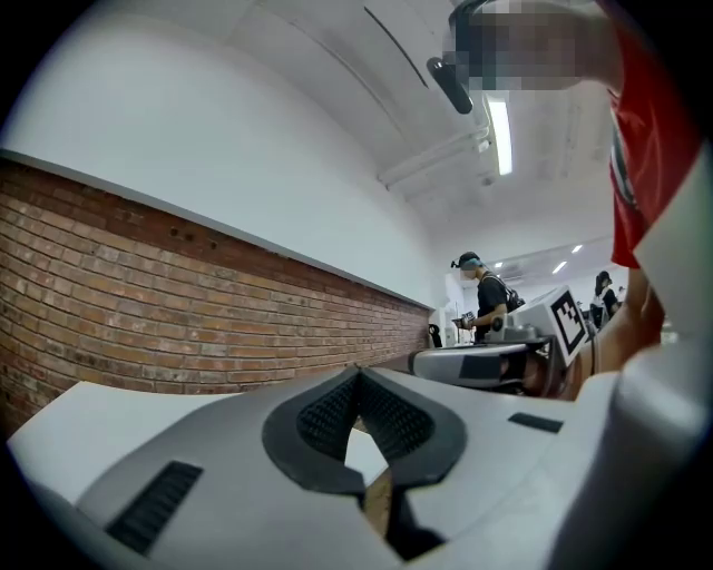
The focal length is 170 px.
farther from camera: the spot at pixel (456, 167) or the person located at (484, 303)?
Answer: spot at pixel (456, 167)
Can you see whether the spot at pixel (426, 197) or the spot at pixel (465, 285) is farther from the camera?
Answer: spot at pixel (465, 285)
depth of the spot at pixel (242, 357)
Measure in inches. Digits only.
Answer: 27.3
What depth would a depth sensor at the camera report for the spot at pixel (302, 278) in inches? Digits only.
Answer: 42.1
